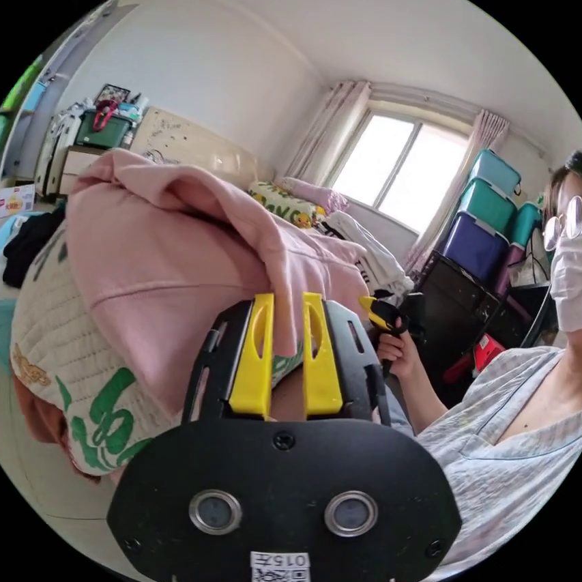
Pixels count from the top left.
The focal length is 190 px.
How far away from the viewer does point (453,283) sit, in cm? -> 131.7cm.
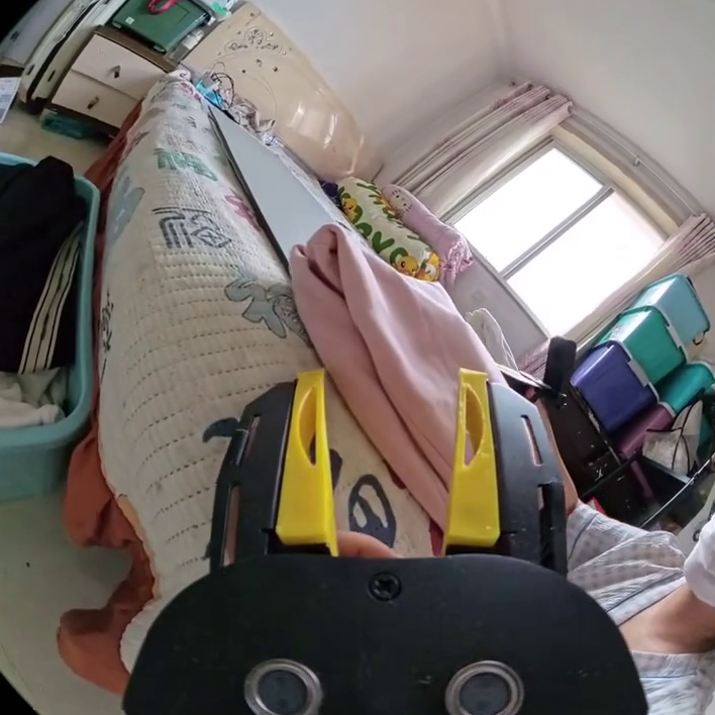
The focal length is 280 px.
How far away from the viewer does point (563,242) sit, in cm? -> 255.7cm.
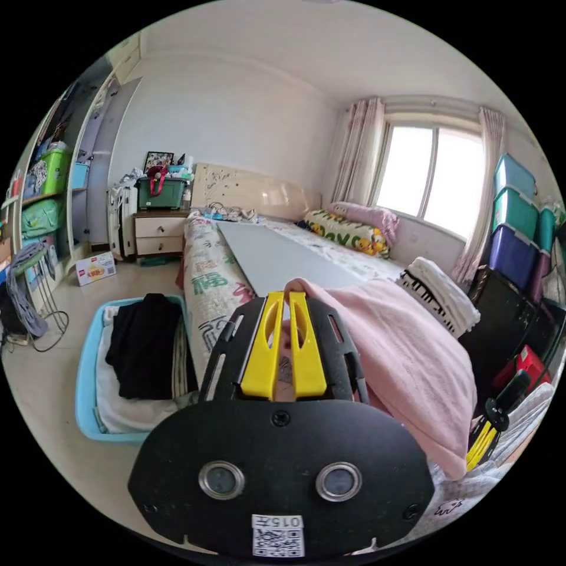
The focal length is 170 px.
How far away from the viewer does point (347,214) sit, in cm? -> 238.0cm.
